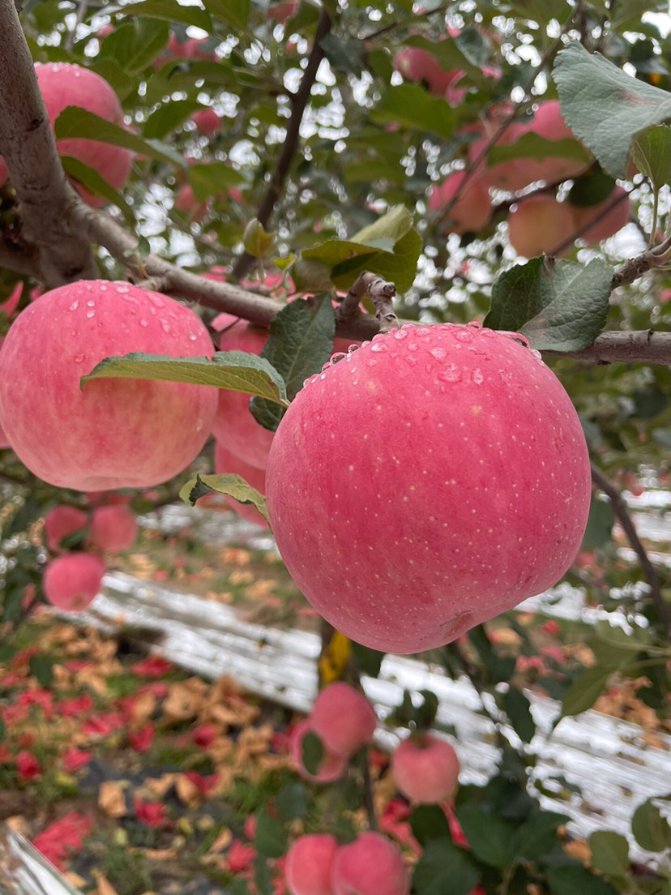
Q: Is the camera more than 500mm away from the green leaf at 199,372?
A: No
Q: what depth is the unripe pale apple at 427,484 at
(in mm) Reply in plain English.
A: The estimated depth of the unripe pale apple at 427,484 from the camera is 223mm.
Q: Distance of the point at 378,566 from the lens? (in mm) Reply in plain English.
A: The z-distance from the camera to the point at 378,566 is 226mm.
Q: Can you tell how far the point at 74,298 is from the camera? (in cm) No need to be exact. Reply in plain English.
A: The point at 74,298 has a depth from the camera of 27cm.
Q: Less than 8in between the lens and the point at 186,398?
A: No
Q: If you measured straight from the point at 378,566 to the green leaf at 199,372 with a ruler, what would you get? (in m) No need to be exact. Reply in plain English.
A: The real-world distance between the point at 378,566 and the green leaf at 199,372 is approximately 0.08m.
